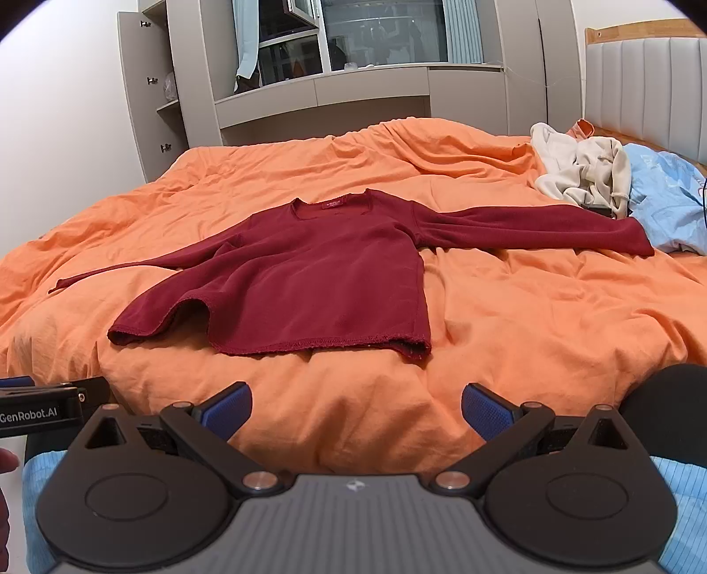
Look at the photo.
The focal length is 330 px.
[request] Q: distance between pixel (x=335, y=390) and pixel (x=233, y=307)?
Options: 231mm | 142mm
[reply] 142mm
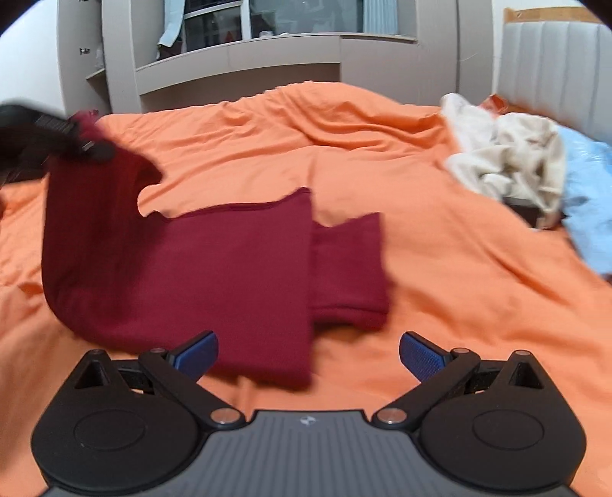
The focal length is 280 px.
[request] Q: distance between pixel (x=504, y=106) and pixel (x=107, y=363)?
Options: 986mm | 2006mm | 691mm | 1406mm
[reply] 1406mm
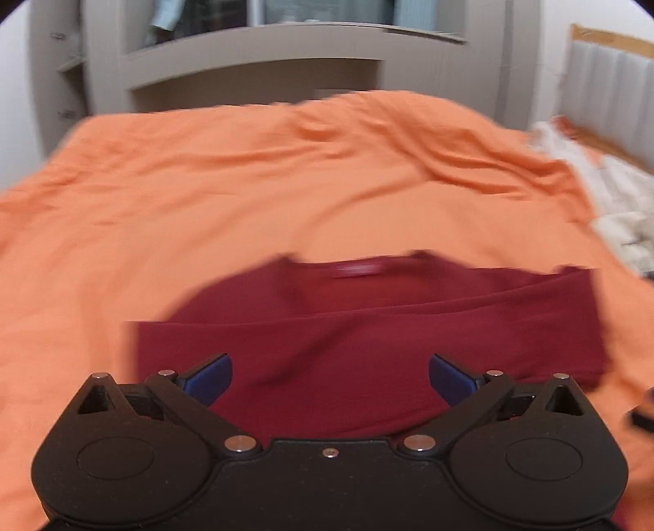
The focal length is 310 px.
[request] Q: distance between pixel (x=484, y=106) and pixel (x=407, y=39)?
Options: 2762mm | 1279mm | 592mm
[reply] 592mm
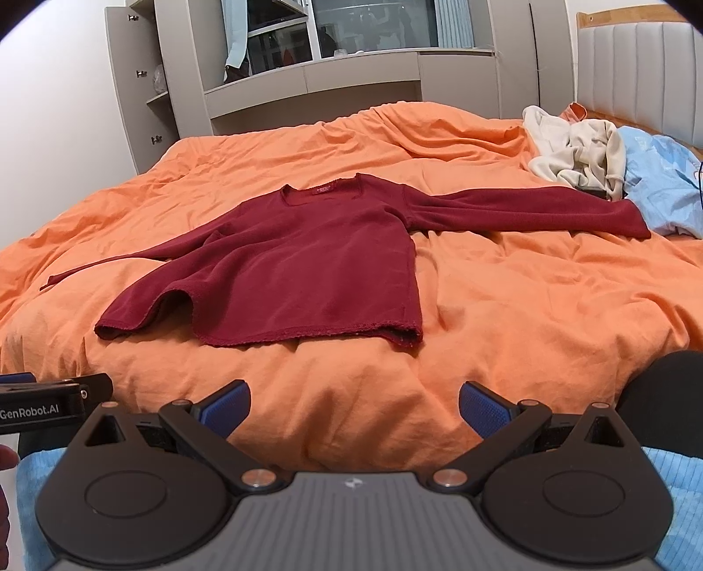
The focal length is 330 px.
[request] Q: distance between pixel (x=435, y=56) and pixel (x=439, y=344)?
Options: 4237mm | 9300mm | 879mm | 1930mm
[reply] 1930mm
